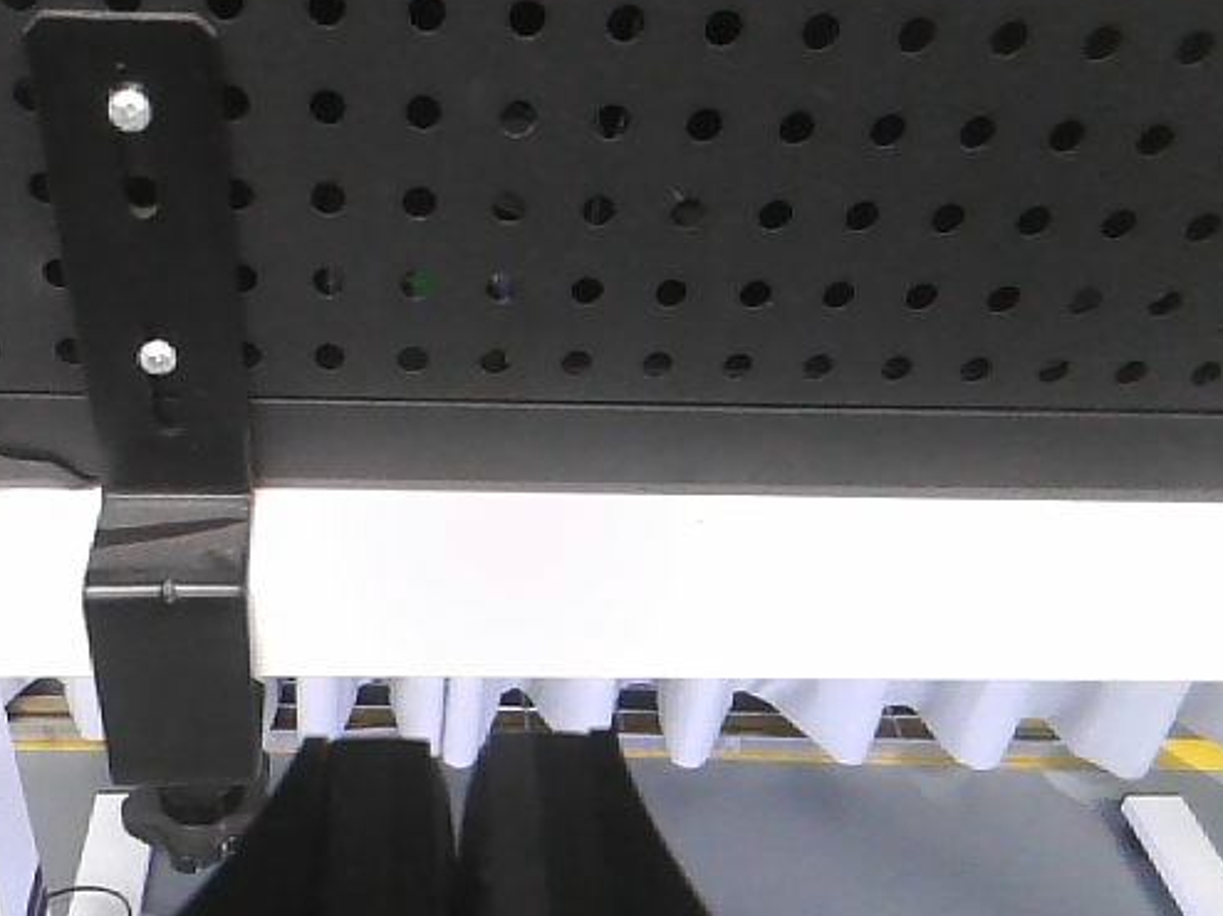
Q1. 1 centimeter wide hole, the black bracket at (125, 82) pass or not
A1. no

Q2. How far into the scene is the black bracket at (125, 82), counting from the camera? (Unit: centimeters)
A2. 20.5 centimeters

